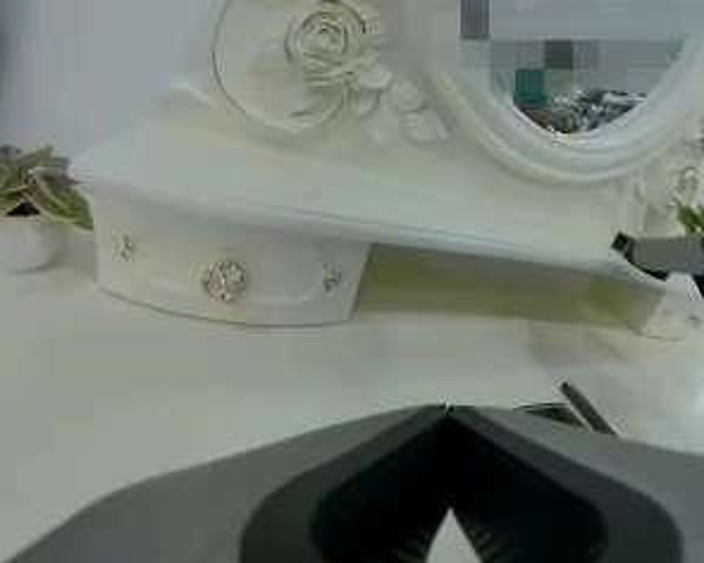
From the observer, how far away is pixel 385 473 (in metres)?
0.081

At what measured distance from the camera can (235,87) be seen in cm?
26.4

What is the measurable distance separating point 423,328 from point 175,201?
0.667 feet

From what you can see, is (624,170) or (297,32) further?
(624,170)

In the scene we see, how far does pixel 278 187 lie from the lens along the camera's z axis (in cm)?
22.6

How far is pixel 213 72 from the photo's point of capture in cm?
25.6

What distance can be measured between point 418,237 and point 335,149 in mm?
132

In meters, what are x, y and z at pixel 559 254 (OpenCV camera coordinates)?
(0.176, -0.020, 0.273)

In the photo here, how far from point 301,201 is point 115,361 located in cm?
13.8

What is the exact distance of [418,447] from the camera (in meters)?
0.093

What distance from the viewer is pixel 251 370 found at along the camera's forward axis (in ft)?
0.707

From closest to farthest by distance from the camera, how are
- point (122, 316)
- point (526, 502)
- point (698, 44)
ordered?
point (526, 502) < point (122, 316) < point (698, 44)

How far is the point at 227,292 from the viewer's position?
21.1 cm

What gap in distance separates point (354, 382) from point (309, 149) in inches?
7.66

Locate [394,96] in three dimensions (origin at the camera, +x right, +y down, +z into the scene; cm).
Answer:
(3.3, -16.1, 28.8)

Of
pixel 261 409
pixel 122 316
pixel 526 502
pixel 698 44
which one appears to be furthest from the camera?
pixel 698 44

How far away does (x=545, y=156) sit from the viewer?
320mm

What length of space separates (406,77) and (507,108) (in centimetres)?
10.1

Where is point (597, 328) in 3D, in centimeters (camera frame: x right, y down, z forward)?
(28.8, 6.5, 36.8)

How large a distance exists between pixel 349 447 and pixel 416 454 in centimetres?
1.8

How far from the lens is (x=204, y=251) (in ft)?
0.694

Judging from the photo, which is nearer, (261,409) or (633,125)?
(261,409)
